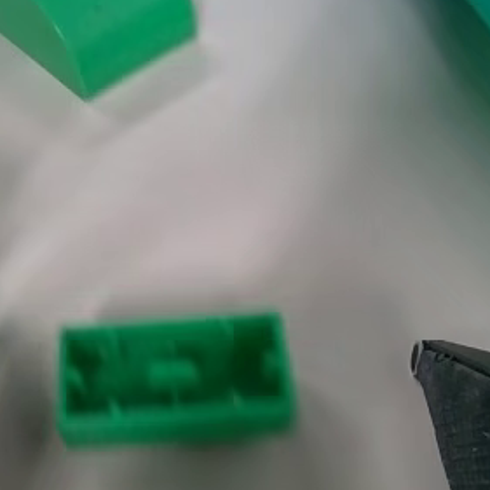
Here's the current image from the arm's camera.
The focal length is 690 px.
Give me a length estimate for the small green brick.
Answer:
About 3.3 cm
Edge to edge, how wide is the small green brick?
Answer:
About 1.8 cm
